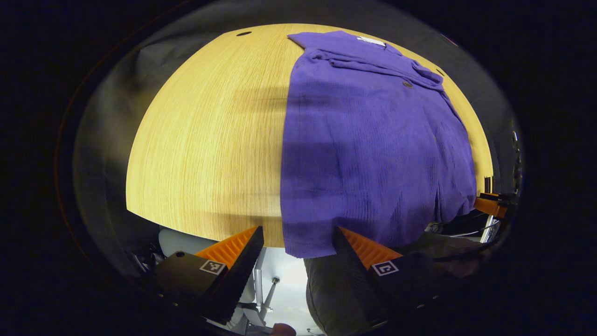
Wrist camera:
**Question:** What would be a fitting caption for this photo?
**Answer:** A robot gripper's view of a garment laid out on a tabletop.

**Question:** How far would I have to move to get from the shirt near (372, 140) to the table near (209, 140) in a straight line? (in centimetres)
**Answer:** Around 22.2 centimeters.

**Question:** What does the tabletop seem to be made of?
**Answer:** Light wood or wood-effect laminate

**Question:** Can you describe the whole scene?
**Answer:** A wide fisheye view looks over a light wood-grain tabletop with a purple garment spread across its right side. Two dark gripper fingers with orange ridged parts and black-and-white square markers reach in from the bottom. The surroundings are dark, and part of another orange and black device shows at the right edge.

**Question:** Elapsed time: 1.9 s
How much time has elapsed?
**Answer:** The elapsed time is 1.9 s.

